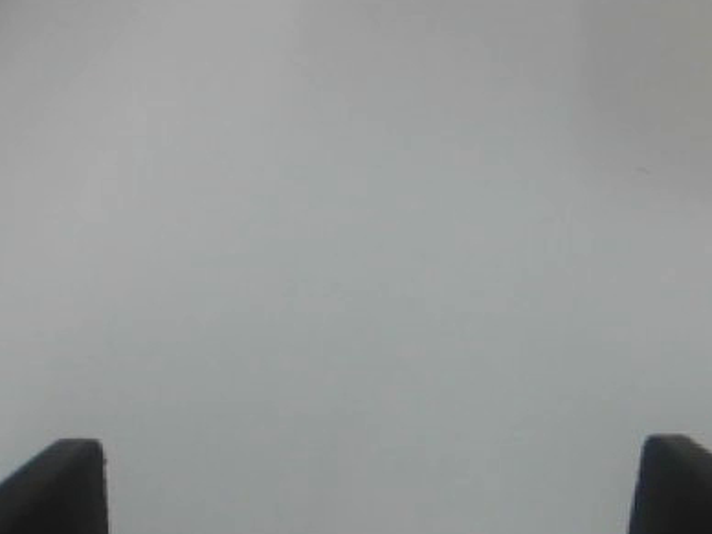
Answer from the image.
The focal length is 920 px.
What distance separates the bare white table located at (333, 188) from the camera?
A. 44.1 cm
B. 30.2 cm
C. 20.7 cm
A
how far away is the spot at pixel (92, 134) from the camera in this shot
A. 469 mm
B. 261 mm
A
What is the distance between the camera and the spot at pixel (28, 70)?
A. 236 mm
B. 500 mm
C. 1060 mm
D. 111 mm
B
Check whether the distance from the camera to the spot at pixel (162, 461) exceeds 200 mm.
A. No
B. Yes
B
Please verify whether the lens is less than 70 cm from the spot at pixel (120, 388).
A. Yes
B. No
A
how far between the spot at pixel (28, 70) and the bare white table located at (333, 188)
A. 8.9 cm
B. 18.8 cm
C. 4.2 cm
B
